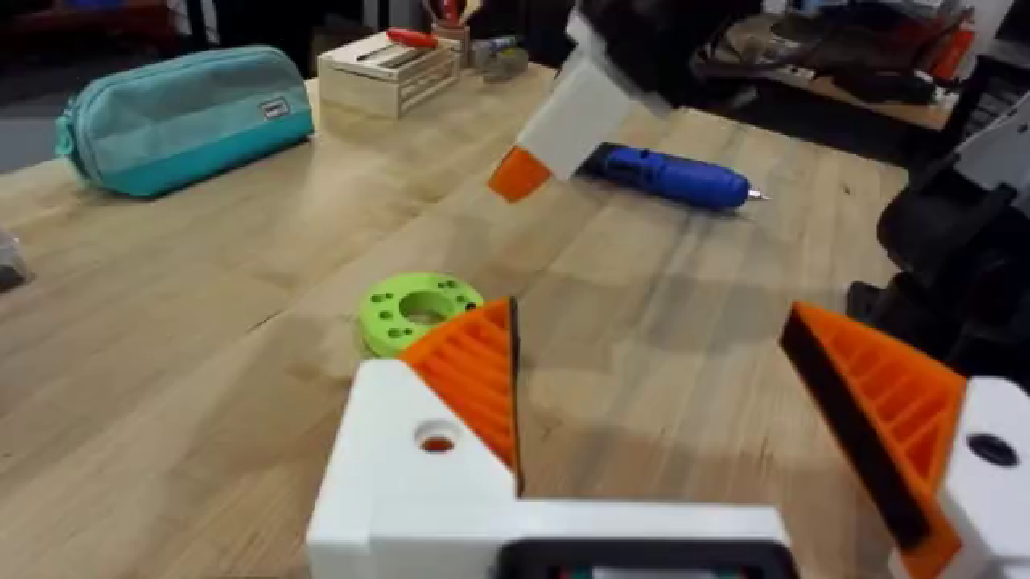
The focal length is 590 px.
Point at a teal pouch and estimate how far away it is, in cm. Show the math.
Pixel: (184, 111)
Edge pixels: (59, 155), (304, 88)
Apparent size = sqrt((304 - 59)^2 + (155 - 88)^2) = 254 px
Real size: about 22.5 cm
Depth = focal length * real size / apparent size = 590 * 22.5 / 254 = 52.3 cm
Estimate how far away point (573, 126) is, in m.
0.279
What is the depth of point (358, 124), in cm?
70.3
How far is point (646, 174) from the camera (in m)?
0.627
